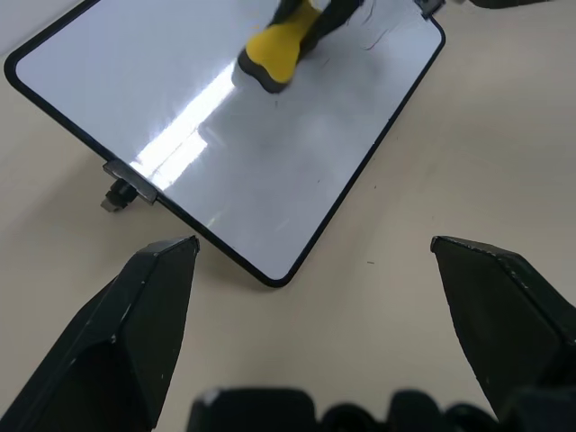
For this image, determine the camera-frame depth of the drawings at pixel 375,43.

Approx. 26.2 cm

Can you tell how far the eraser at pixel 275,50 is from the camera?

Approx. 22.1 cm

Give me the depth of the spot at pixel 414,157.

Approx. 25.5 cm

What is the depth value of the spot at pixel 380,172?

Approx. 25.2 cm

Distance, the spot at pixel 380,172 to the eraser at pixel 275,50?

Approx. 10.7 cm

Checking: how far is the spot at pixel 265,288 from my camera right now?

Approx. 22.8 cm

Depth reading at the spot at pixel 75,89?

Approx. 18.3 cm

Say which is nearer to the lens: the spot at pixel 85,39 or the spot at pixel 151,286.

The spot at pixel 151,286

